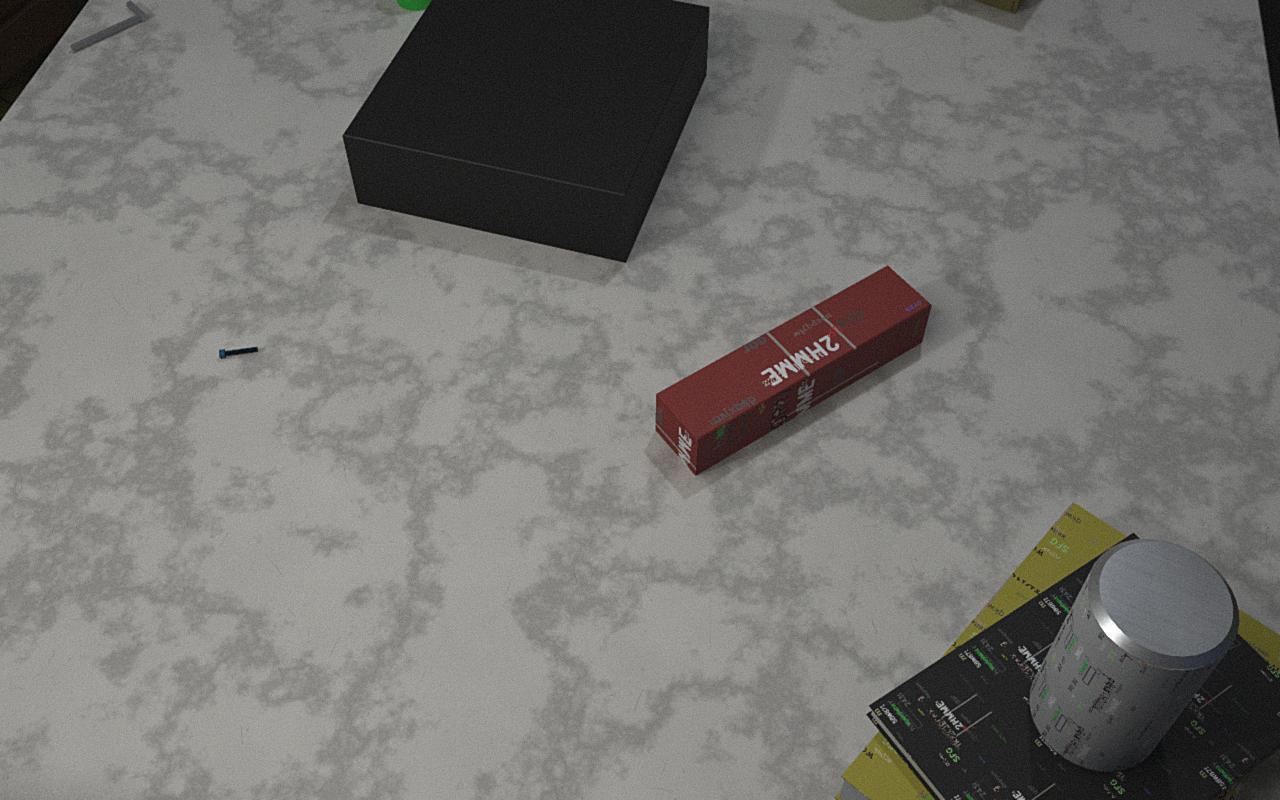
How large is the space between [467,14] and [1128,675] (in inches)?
26.93

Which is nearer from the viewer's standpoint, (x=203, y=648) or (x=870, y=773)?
(x=870, y=773)

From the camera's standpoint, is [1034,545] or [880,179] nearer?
[1034,545]

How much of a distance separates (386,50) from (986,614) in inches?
26.29

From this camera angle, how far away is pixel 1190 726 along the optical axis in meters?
0.685

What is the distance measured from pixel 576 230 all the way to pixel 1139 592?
47.6cm

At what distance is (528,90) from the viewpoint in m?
0.955

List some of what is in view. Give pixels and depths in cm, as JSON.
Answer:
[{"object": "can", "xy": [1132, 653], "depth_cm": 58.0}, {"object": "hex key", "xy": [112, 29], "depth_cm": 109.7}]

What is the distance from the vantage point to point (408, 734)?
726 mm

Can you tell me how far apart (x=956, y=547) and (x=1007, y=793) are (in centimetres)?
17.3

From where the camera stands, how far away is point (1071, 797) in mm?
662

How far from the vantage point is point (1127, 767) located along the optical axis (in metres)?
0.664

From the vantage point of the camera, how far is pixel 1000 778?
0.668 meters

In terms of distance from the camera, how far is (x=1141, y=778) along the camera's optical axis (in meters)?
0.668

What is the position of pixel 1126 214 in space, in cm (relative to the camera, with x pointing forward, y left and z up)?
(97.2, -35.5, 13.5)

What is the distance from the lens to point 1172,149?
1015mm

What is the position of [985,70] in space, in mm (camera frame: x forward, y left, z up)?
(1072, -278, 265)

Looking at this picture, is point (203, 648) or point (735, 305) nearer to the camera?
point (203, 648)
